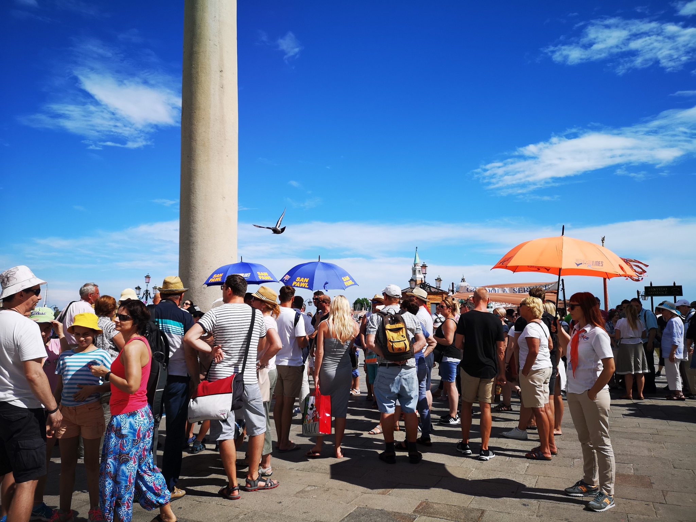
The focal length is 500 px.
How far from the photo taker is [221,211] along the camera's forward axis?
8.52m

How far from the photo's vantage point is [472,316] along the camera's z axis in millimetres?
5746

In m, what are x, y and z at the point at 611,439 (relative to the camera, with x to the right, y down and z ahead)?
(3.49, 2.37, 6.62)

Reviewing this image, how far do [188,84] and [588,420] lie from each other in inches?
308

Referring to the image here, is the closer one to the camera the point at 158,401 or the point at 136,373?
the point at 136,373

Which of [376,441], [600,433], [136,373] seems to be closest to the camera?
[136,373]

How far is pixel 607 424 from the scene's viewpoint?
429 centimetres

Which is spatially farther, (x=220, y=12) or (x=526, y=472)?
(x=220, y=12)

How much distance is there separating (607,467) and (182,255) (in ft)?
22.6

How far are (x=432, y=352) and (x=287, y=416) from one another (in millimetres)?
2587

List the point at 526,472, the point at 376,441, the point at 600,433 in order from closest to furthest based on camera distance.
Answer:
the point at 600,433 < the point at 526,472 < the point at 376,441

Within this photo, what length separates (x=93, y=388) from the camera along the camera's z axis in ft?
12.4

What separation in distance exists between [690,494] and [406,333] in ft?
9.65

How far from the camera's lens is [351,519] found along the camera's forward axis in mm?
3877

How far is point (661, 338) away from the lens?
1077cm

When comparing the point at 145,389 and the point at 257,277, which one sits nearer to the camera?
the point at 145,389

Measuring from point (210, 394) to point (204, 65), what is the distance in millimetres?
6419

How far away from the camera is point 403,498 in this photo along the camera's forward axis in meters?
4.34

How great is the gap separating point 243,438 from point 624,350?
7844 mm

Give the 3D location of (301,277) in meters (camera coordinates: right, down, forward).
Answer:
(-0.75, 0.26, 7.98)

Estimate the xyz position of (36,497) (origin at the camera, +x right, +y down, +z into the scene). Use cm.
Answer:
(-244, 185, 389)

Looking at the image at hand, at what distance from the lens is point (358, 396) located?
1008 centimetres

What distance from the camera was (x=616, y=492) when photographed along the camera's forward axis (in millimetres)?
4559
